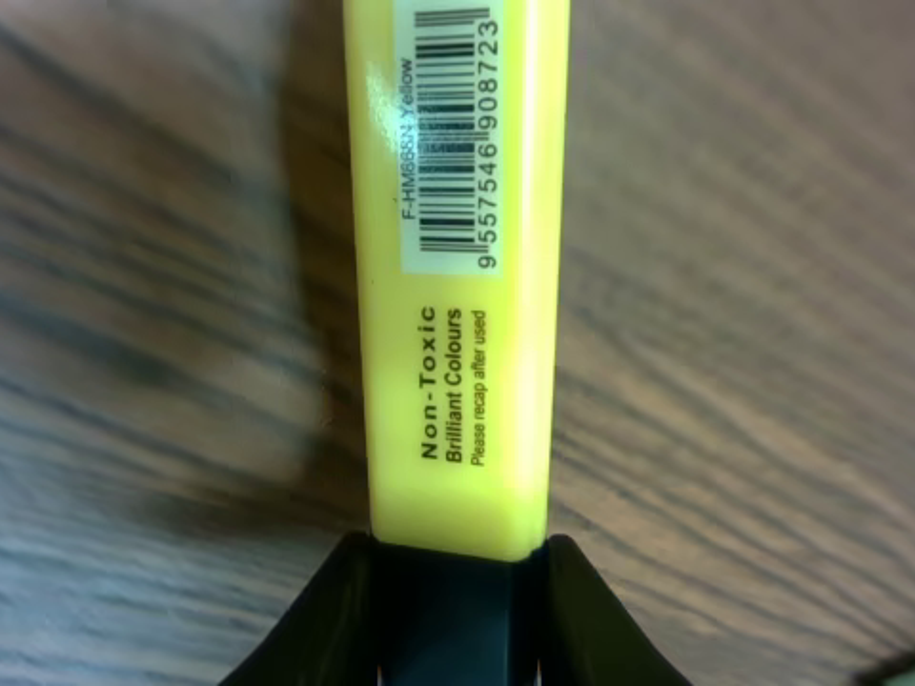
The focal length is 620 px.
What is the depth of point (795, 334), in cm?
14.4
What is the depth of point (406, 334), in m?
0.074
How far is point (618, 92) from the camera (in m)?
0.111
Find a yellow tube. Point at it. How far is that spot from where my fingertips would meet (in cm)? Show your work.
Where the fingertips would meet: pixel (465, 567), depth ~ 9.5 cm
Yellow tube: pixel (454, 60), depth ~ 6.5 cm
Ahead = object depth - fingertip depth = 6.5 - 9.5 = -3.0 cm
Right of the fingertips ~ -0.1 cm
Down from the fingertips ~ -6.4 cm
Total distance = sqrt(ahead**2 + right**2 + down**2) = sqrt((-3.0)**2 + (-0.1)**2 + (-6.4)**2) = 7.1 cm
